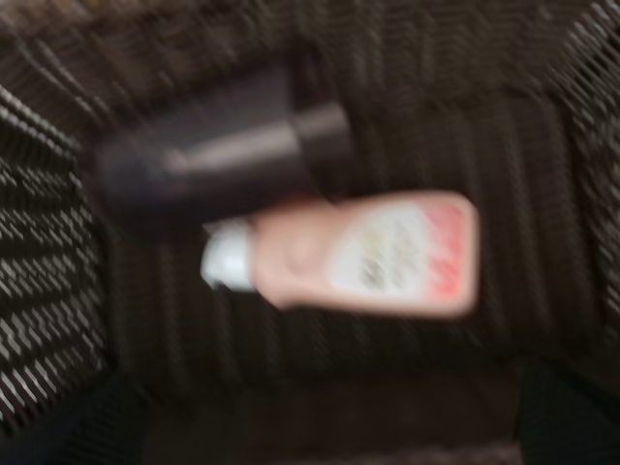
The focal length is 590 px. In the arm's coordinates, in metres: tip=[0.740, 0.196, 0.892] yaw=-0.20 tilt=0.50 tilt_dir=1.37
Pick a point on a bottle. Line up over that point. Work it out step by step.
Bottle: at (392, 254)
Going straight down, the gripper lands at: (322, 331)
Gap right in the picture: about 0.029 m
Gap up in the picture: about 0.033 m
Picture right, in the arm's axes = (cos(yaw), sin(yaw)) = (cos(-0.20), sin(-0.20)) = (0.980, -0.199)
Picture up, in the arm's axes = (-sin(yaw), cos(yaw)) = (0.199, 0.980)
Move = gap right * picture right + gap up * picture up = 0.029 * (0.980, -0.199) + 0.033 * (0.199, 0.980) = (0.035, 0.027) m
New position = tip + move = (0.740, 0.196) + (0.035, 0.027) = (0.775, 0.223) m
Length of the move = sqrt(0.035^2 + 0.027^2) = 0.044 m
Lined up before moving (within 0.02 m)? 0.044 >= 0.02, so no
